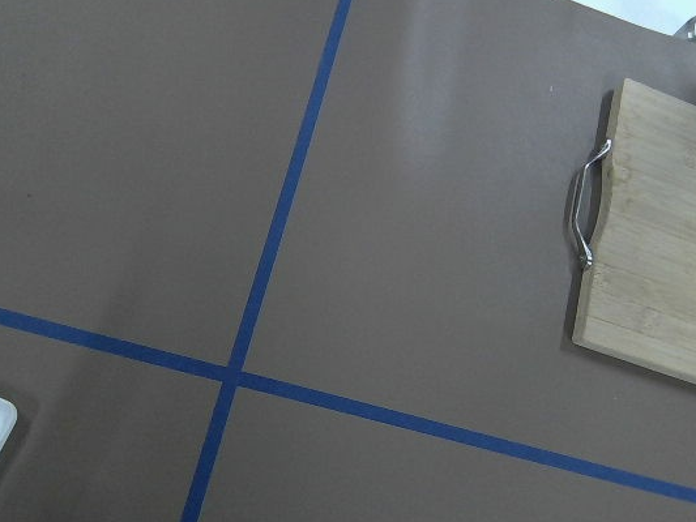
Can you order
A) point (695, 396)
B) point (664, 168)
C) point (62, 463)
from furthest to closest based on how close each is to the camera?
point (664, 168)
point (695, 396)
point (62, 463)

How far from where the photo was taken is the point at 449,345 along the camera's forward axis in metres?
0.442

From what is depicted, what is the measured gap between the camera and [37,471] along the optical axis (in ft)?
1.233

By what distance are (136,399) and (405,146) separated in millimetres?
268

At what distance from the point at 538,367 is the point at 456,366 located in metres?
0.065

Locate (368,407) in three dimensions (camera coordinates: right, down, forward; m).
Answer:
(0.015, 0.102, 0.420)

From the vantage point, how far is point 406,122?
1.586 ft

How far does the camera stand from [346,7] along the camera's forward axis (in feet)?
1.645

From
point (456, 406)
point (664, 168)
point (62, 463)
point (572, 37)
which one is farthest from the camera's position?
point (572, 37)

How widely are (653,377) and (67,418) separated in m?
0.421

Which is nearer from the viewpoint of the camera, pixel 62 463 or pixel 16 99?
pixel 62 463

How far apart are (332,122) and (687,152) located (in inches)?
11.97

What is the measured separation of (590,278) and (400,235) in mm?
151

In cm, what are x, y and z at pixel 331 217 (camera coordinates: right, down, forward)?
(-1.2, -3.2, 45.2)

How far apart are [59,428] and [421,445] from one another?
0.768ft

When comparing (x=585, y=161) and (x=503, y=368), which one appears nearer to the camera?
(x=503, y=368)

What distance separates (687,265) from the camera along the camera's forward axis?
47.8 cm

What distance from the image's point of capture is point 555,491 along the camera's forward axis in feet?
1.403

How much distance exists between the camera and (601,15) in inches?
21.55

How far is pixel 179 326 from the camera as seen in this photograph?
0.413m

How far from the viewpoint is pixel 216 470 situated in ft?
1.290

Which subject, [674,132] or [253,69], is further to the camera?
[674,132]

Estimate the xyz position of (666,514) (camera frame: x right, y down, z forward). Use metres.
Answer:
(0.236, 0.188, 0.437)
